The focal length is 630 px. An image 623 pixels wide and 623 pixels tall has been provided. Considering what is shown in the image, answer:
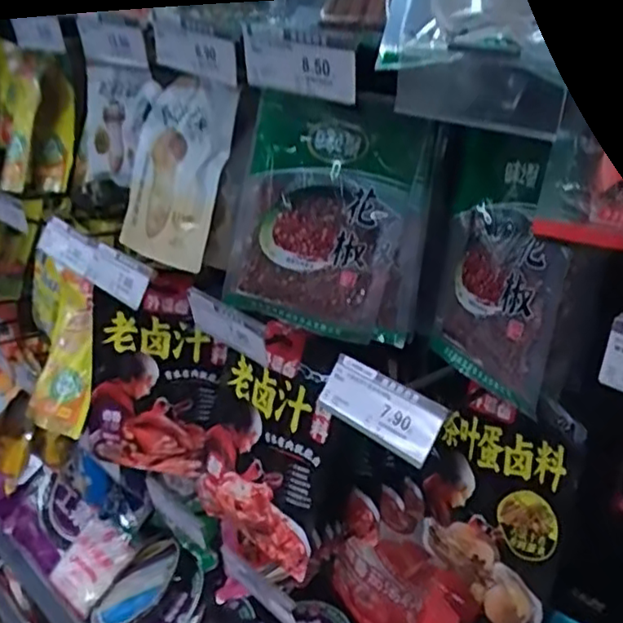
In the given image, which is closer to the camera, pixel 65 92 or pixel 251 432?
pixel 251 432

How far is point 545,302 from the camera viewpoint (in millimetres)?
412

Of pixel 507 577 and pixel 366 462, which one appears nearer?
pixel 507 577

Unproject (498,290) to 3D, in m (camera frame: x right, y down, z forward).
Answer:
(0.132, -0.015, 0.444)

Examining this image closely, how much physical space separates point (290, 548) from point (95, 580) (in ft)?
2.106

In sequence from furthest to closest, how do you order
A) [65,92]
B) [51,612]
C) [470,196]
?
[51,612] → [65,92] → [470,196]

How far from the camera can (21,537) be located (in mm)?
1219

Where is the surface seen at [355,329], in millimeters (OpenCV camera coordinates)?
(37, 15, 529)

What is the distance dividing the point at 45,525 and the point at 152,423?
2.145 feet

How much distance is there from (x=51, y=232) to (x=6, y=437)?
17.98 inches

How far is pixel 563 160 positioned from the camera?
353 mm

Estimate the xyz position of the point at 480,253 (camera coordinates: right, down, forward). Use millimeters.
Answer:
(125, -43, 466)

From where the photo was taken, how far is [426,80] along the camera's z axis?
38.5 cm

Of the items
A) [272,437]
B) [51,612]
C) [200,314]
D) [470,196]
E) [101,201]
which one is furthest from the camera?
[51,612]

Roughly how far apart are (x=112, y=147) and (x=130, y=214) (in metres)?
0.108

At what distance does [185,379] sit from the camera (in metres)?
0.723

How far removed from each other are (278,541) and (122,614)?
1.789 feet

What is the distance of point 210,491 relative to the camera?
2.264 feet

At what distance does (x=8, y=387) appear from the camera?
3.306 feet

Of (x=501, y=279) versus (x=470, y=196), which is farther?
(x=470, y=196)

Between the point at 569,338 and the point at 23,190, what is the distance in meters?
0.741

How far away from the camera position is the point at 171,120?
634 mm

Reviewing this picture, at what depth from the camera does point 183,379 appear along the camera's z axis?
72.4 cm
